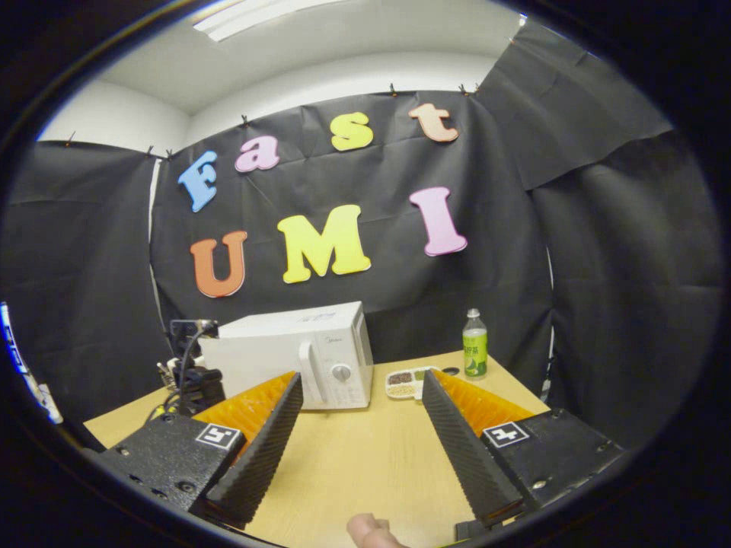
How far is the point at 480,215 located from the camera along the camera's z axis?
0.86 m

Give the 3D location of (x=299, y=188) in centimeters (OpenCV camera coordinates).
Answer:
(-27.5, -41.4, 95.1)

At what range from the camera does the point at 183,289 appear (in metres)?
0.93

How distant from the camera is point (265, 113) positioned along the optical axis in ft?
3.33

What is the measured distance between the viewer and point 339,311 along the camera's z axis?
0.65 metres

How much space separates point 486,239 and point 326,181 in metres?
0.70

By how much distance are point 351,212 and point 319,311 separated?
0.47m

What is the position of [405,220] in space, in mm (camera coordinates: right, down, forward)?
(153, -231, 899)

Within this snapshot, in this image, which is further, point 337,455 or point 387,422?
point 387,422

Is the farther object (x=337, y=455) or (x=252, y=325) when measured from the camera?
(x=252, y=325)

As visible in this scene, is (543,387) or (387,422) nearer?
(387,422)

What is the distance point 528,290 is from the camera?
0.82m

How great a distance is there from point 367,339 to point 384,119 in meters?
1.07

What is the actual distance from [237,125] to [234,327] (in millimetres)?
1183

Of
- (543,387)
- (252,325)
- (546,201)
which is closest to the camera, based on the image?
(252,325)

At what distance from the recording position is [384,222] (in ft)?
2.98

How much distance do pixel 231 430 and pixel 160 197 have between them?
1501 mm

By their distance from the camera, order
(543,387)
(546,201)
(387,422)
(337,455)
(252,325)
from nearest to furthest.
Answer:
1. (337,455)
2. (387,422)
3. (252,325)
4. (546,201)
5. (543,387)

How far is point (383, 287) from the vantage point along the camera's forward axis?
2.957ft

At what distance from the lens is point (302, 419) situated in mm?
470

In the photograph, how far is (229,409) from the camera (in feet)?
0.29

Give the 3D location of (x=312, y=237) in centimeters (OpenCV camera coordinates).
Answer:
(-20.8, -16.3, 93.8)

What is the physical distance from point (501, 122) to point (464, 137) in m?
0.23
